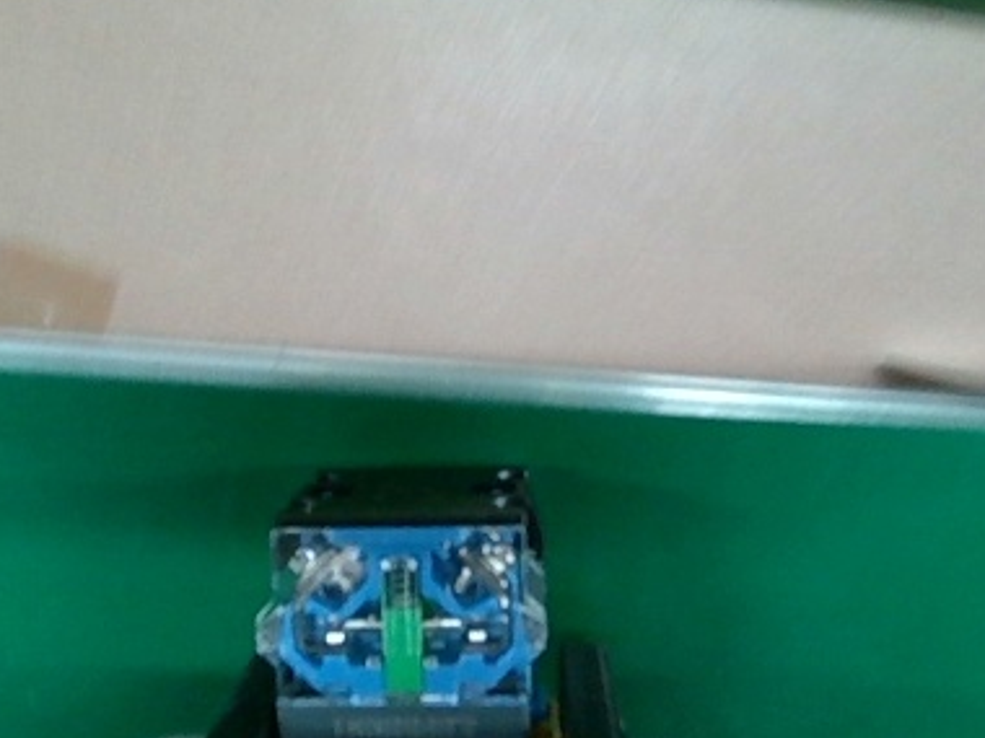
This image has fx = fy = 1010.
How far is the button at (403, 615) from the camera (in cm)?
12.5
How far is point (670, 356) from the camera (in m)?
0.227
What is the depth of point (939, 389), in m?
0.227
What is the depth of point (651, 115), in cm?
22.2
